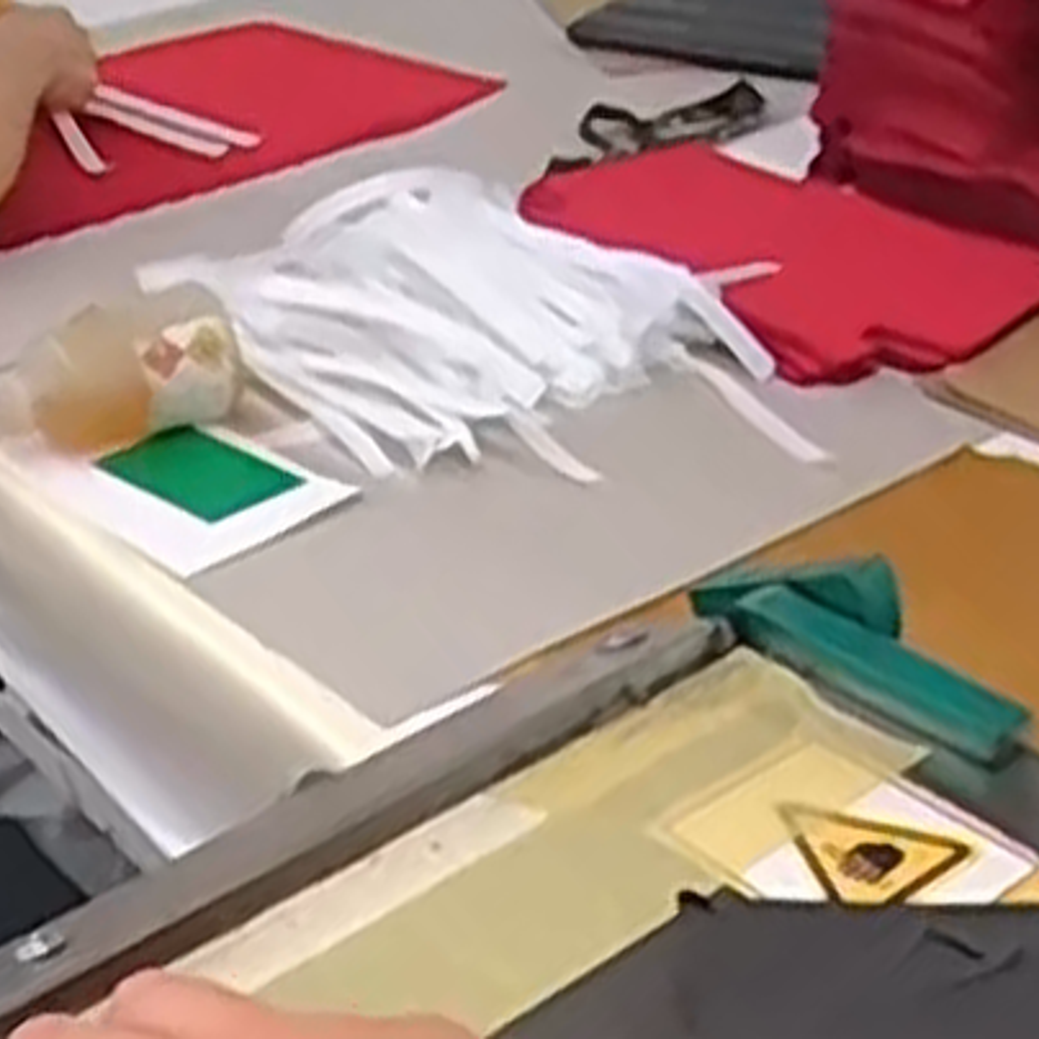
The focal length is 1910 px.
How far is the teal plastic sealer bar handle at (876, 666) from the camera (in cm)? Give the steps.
Edges: (707, 579), (1018, 746)
True size ≈ 9.2 cm
Size in the image = √((1018 − 707)² + (746 − 579)²) = 353 px
Depth = focal length × true size ÷ size in the image = 1910 × 9.2 ÷ 353 = 49.8 cm
